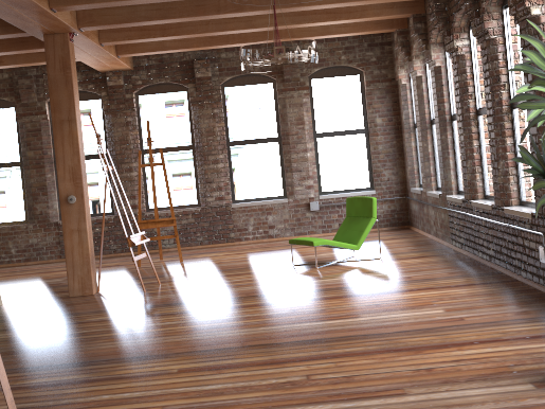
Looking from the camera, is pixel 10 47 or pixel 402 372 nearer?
pixel 402 372

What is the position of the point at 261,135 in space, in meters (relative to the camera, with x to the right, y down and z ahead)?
(-0.18, -1.19, 15.97)

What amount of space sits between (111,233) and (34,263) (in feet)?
4.54

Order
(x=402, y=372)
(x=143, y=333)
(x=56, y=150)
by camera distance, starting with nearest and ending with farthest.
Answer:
(x=402, y=372), (x=143, y=333), (x=56, y=150)

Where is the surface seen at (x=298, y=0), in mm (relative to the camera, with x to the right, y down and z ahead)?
(159, -1223, 5588)

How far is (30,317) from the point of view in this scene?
974cm

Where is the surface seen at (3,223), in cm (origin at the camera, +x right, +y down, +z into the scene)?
(-457, 31, 1596)

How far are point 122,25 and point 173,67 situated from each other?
464 cm

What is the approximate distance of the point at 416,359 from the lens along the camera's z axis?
6183 millimetres

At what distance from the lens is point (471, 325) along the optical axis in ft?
23.4

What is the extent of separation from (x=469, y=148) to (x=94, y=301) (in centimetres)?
464

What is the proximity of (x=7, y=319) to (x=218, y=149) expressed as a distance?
666 centimetres

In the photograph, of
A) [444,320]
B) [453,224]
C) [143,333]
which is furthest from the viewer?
[453,224]

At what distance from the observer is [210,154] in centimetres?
1579

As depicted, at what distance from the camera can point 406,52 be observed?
13871 millimetres

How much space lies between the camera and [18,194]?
1594cm

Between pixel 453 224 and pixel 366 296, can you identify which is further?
pixel 453 224

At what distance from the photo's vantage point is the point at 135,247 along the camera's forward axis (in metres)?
15.9

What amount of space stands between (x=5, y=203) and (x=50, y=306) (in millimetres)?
6034

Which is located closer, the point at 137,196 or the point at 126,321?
the point at 126,321

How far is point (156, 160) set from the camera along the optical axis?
627 inches

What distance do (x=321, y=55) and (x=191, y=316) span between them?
7.90 meters

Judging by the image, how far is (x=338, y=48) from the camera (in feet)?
51.5
